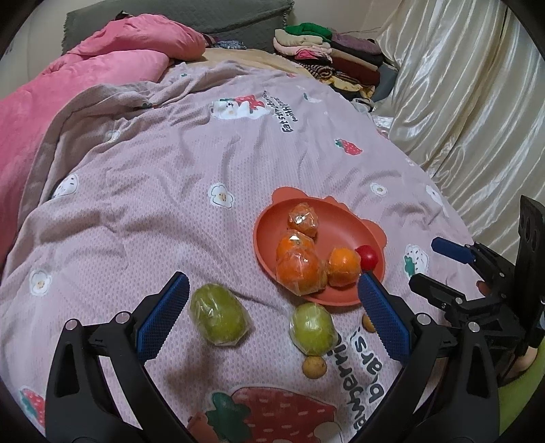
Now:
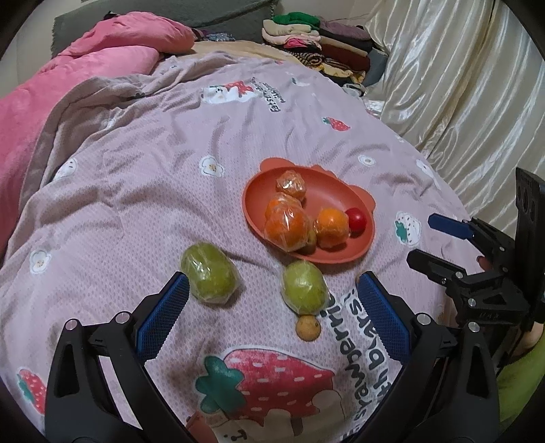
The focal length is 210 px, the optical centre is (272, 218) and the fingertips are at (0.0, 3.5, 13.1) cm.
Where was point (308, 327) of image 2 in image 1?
[314, 368]
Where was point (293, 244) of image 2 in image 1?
[306, 289]
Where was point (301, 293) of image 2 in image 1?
[311, 337]
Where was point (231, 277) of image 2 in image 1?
[241, 322]
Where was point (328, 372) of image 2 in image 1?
[330, 407]
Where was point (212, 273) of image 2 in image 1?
[223, 319]
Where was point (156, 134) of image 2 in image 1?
[162, 153]
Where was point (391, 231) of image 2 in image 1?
[399, 267]
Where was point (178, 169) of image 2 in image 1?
[186, 196]
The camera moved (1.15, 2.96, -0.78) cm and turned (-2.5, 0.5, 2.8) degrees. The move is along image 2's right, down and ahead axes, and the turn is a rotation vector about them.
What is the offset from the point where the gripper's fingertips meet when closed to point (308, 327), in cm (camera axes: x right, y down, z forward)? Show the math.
Same point in image 1: (314, 368)
Lens distortion: too large to triangulate
Estimated depth: about 16.2 cm
Right of the camera: about 3.1 cm
Down from the camera: about 9.5 cm
From the fingertips = (right, down, depth) - fingertips = (3.1, 9.5, 16.2) - (0.0, 3.5, 13.1) = (3.1, 6.0, 3.1) cm
Between the fingers? no
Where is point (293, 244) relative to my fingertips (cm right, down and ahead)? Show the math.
Same point in image 1: (306, 289)
Lens distortion: too large to triangulate
Estimated depth: about 18.0 cm
Right of the camera = (x - centre x) * depth / focal length = (293 - 272) * 18.0 / 210 = 1.8 cm
Down from the camera = (y - centre y) * depth / focal length = (244 - 218) * 18.0 / 210 = 2.2 cm
From the fingertips = (right, down, depth) - fingertips = (1.8, 2.2, 18.0) - (0.0, 3.5, 13.1) = (1.8, -1.3, 4.9) cm
Between the fingers? no
